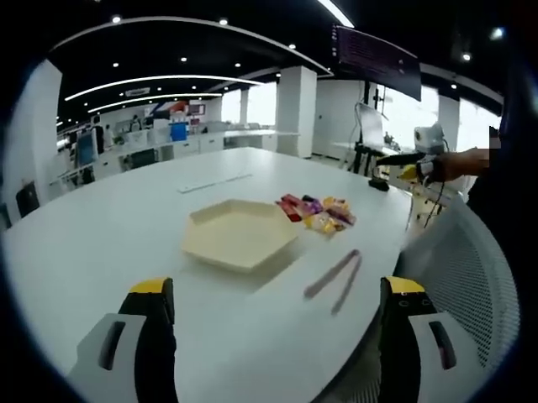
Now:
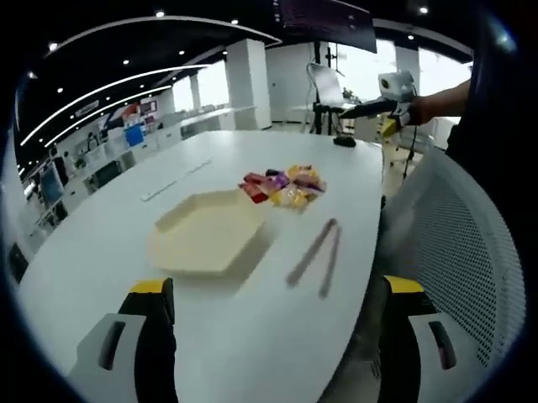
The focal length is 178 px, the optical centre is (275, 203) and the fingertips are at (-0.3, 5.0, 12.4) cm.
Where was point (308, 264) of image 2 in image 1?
[326, 284]
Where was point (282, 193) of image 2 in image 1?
[314, 218]
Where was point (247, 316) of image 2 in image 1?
[261, 315]
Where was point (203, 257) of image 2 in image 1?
[232, 254]
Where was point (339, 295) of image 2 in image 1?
[348, 316]
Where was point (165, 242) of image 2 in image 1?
[197, 232]
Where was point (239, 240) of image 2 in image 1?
[269, 247]
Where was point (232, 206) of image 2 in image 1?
[267, 218]
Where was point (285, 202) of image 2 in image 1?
[316, 227]
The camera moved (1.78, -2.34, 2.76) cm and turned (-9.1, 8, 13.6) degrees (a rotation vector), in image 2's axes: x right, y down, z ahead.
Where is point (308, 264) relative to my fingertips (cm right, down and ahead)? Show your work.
Match in image 1: (326, 284)
Lens distortion: too large to triangulate
Estimated depth ≈ 24.0 cm
Right of the camera ≈ 4.7 cm
Down from the camera ≈ 8.8 cm
From the fingertips = (right, down, depth) − fingertips = (4.7, 8.8, 24.0) − (-0.3, 5.0, 12.4) = (5.0, 3.8, 11.6) cm
Between the fingers? no
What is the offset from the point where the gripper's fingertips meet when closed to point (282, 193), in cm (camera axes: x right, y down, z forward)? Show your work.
Match in image 1: (314, 218)
Lens distortion: small
Corrected for the turn = (314, 218) rotated by (9.1, -8, -13.6) degrees = (288, 183)
Parallax in y = 183 − 193 = -10 px
Pixels from centre = 183 − 203 = -20 px
Depth = (focal length × move down − pixels from centre × move ahead) / parallax = (178 × (-2.34) − (-20) × 2.76) / (-10) = (-416.52 − (-55.2)) / (-10) = -361.32 / (-10) = 36.1 cm
Right of the camera = (x − centre x) × depth / focal length = (282 − 275) × 36.1 / 178 = 1.4 cm
Down from the camera = (y − centre y) × depth / focal length = (193 − 203) × 36.1 / 178 = -2.0 cm
From the fingertips = (right, down, depth) − fingertips = (1.4, -2.0, 36.1) − (-0.3, 5.0, 12.4) = (1.7, -7.0, 23.7) cm
Between the fingers? no
